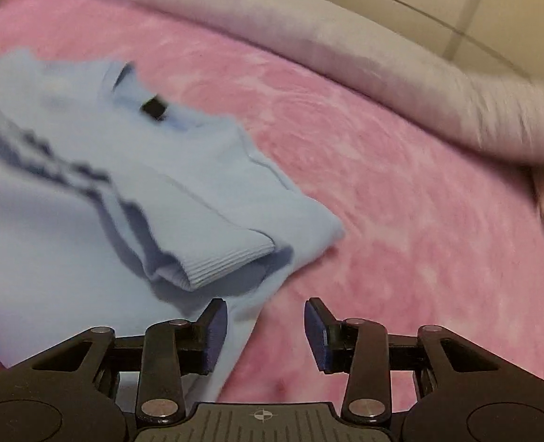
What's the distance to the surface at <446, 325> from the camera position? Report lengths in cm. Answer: 23.8 centimetres
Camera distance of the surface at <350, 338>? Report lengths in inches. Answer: 3.7 inches
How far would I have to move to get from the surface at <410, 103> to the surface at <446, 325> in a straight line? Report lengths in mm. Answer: 486 millimetres
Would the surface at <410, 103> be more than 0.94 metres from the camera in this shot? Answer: no
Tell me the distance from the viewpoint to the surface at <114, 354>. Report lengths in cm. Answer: 7.9 centimetres
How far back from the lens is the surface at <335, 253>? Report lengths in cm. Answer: 26.6 centimetres
